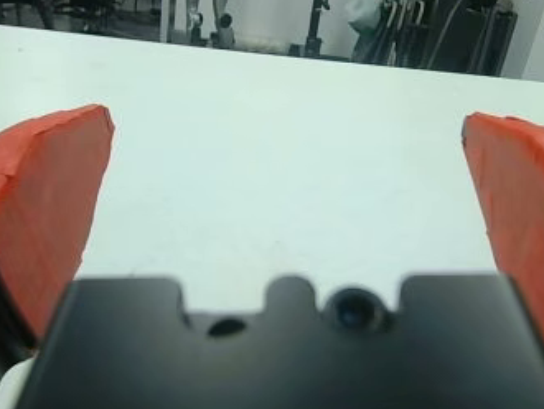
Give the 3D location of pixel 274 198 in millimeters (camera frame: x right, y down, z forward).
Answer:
(2, -4, 307)

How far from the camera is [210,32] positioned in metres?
2.815

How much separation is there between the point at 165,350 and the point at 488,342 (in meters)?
0.034

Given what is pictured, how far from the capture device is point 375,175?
0.354m

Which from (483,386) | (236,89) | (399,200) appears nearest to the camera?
(483,386)

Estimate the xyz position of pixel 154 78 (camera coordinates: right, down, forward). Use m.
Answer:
(-0.119, -0.127, 0.496)

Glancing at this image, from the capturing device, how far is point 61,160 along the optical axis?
105mm

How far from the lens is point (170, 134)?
0.374m

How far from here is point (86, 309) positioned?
0.058 meters

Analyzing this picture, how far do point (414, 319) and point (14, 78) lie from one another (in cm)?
48.0

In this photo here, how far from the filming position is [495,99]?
0.579 m

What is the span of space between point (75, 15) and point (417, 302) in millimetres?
3999

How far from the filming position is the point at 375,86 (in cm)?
56.5

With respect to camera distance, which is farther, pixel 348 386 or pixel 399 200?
pixel 399 200

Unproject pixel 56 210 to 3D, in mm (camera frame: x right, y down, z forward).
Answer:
(-43, 1, 102)

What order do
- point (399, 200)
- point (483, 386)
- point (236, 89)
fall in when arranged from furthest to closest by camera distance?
point (236, 89) → point (399, 200) → point (483, 386)

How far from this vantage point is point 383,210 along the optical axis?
30.9 centimetres

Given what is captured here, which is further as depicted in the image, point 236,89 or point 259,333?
point 236,89

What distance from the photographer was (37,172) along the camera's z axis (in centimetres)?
9.6

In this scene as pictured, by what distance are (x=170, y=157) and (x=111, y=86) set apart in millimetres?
162

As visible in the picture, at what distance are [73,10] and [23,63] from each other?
3.493 metres

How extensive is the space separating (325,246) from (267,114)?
0.208 m
